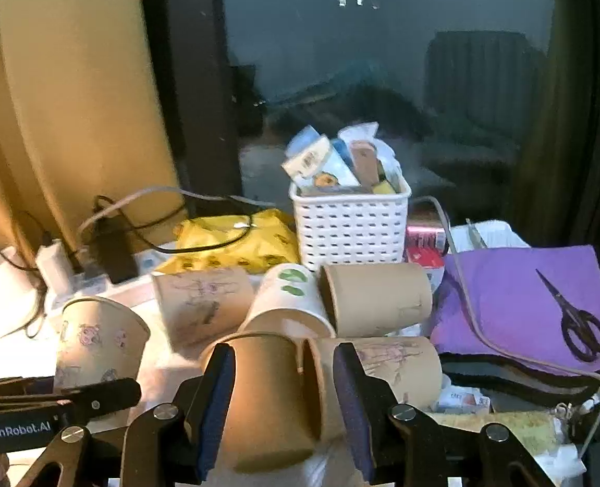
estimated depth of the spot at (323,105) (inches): 16
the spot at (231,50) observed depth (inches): 12
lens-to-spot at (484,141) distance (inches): 20
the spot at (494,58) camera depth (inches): 17
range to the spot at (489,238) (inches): 15
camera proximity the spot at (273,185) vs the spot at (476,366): spot at (476,366)
